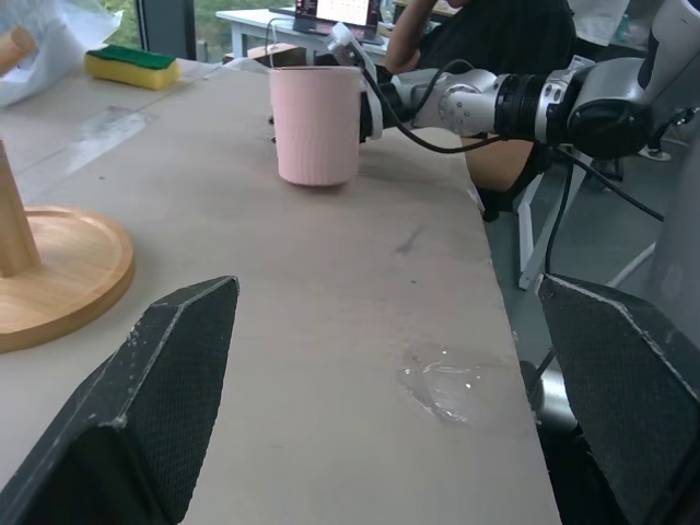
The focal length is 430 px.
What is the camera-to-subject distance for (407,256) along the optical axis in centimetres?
33.3

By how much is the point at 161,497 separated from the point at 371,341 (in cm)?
19.6

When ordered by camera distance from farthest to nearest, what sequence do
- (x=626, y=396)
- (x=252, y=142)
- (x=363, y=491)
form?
(x=252, y=142), (x=363, y=491), (x=626, y=396)

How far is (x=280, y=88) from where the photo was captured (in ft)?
1.17

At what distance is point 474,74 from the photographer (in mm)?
418

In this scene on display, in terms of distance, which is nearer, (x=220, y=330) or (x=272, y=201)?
(x=220, y=330)

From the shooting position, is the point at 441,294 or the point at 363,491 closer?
the point at 363,491

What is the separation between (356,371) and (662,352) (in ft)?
0.60

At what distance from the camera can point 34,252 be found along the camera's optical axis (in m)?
0.25

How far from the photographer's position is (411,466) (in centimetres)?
19.3

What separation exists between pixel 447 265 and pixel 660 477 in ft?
0.90

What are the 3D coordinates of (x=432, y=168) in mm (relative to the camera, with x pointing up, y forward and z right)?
(102, 472, 89)

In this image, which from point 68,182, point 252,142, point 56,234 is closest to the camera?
point 56,234

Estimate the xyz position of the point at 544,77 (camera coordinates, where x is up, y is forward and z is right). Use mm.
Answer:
(170, 392, 176)

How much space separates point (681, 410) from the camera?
6.0 cm

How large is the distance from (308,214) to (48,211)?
7.26 inches

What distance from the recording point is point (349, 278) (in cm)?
29.9

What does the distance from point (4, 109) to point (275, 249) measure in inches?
14.38

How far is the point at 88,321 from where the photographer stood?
0.760ft

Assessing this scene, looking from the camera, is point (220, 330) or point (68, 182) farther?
point (68, 182)

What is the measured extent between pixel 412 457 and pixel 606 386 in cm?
14.0

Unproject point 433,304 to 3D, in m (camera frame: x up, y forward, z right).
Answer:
(-0.028, 0.291, 0.055)

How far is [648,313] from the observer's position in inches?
2.84
